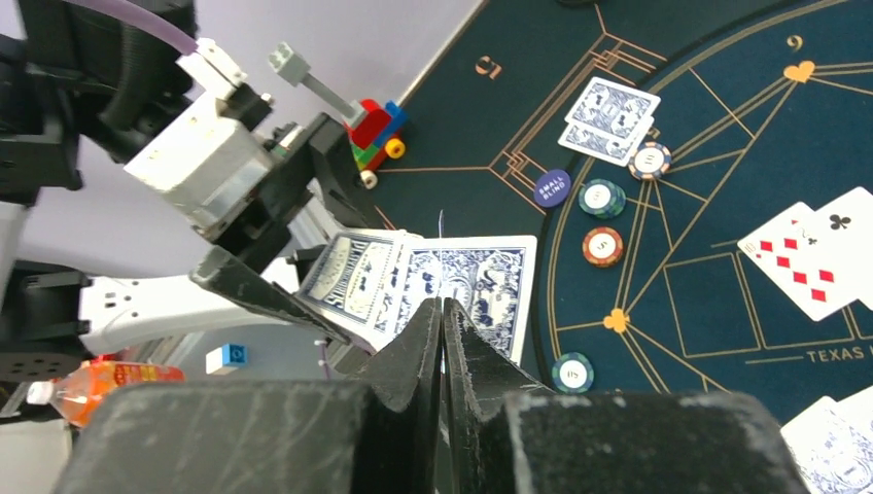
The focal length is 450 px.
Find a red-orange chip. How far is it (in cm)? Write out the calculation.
Location: (601, 244)
Endpoints: (582, 247), (623, 247)
Apparent size = 623 - 582 = 41 px
Physical size ≈ 4.1 cm
Depth = focal length · physical size / apparent size = 450 · 4.1 / 41 = 45.0 cm
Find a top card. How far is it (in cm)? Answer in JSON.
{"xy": [610, 108], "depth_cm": 51.5}
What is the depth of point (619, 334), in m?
0.444
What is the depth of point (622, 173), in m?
0.487
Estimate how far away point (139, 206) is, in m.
0.637
